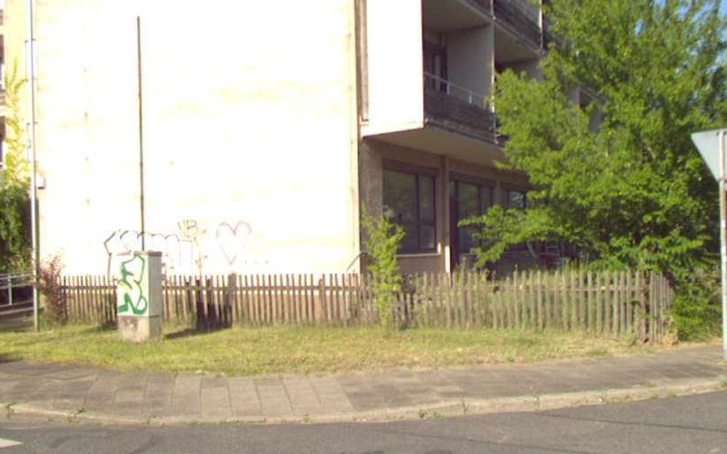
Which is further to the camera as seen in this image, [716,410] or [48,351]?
[48,351]

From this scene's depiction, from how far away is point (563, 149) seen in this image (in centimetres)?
1353

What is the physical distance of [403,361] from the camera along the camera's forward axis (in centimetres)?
1086

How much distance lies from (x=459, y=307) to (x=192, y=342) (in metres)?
4.07

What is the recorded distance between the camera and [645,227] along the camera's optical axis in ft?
42.5

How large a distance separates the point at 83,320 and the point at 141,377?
7.03m

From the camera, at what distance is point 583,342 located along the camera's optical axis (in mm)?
12216

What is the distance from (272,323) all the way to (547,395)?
22.0 feet

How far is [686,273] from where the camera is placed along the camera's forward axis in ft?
40.4

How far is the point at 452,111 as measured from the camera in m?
18.1

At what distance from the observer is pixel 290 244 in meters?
17.5

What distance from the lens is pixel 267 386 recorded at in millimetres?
9916

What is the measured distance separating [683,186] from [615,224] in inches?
50.4

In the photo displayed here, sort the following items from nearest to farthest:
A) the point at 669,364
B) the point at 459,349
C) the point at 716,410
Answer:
the point at 716,410 < the point at 669,364 < the point at 459,349

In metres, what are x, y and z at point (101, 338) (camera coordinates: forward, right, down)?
(14.67, -4.40, 1.83)

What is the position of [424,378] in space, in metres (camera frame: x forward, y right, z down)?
(10.03, 0.68, 1.66)

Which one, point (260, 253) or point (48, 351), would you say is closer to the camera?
point (48, 351)

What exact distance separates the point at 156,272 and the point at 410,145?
7038 millimetres

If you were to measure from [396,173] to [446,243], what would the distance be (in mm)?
2786

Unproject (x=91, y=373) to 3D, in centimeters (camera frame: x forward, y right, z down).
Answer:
(1085, -338, 177)

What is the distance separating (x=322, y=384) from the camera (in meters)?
9.86

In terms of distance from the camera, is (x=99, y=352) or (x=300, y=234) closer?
(x=99, y=352)

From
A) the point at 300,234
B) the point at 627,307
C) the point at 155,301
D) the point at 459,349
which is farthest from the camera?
the point at 300,234
